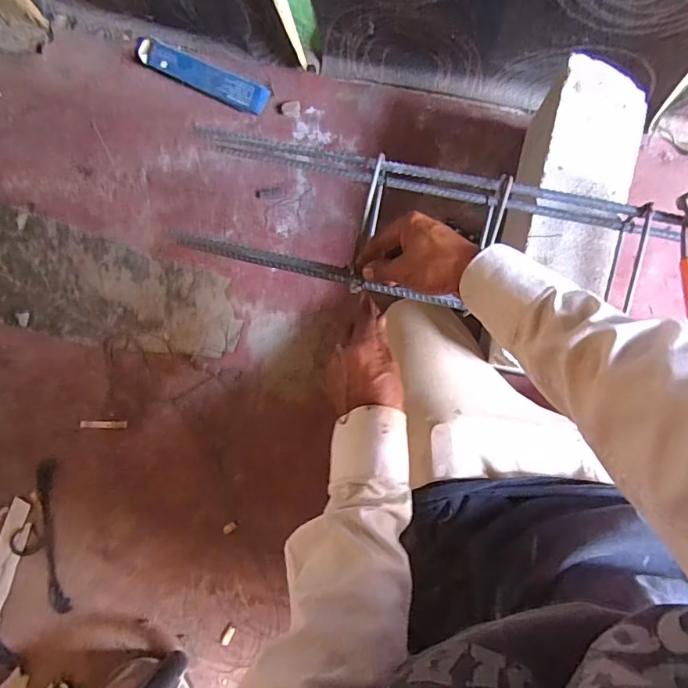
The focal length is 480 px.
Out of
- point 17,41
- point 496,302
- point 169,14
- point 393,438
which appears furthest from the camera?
point 17,41

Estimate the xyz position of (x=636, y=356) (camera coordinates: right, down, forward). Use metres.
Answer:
(0.193, 0.009, 0.317)

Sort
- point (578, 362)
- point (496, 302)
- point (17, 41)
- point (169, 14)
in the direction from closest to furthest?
point (578, 362)
point (496, 302)
point (169, 14)
point (17, 41)

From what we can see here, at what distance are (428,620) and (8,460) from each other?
81.5 cm

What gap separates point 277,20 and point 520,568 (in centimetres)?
76.8

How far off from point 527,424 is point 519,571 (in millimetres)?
189

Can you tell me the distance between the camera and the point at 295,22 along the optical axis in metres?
0.734

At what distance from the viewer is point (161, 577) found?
0.820 meters

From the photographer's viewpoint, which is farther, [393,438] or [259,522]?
[259,522]

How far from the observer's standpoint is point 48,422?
85.3 centimetres

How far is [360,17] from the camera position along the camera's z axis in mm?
708

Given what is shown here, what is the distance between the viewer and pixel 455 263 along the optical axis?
1.360 ft

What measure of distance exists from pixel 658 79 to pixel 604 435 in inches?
23.05

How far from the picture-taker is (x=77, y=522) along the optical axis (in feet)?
2.765

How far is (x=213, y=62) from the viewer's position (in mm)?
817

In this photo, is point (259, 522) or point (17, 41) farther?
point (17, 41)

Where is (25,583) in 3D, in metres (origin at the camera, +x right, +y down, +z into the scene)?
(-0.559, 0.420, 0.843)

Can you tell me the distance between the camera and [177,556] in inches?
32.06

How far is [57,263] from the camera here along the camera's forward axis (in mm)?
867

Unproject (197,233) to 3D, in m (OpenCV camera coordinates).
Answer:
(-0.253, -0.191, 0.830)

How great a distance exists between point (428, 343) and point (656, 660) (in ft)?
1.375

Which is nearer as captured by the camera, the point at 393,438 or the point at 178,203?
the point at 393,438

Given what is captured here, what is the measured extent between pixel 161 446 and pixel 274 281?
1.141 ft
